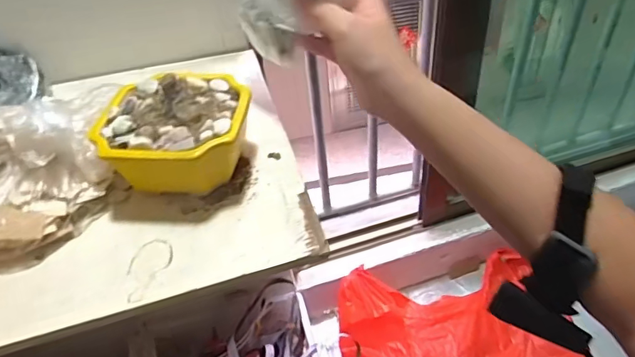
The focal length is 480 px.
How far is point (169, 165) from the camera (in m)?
0.340
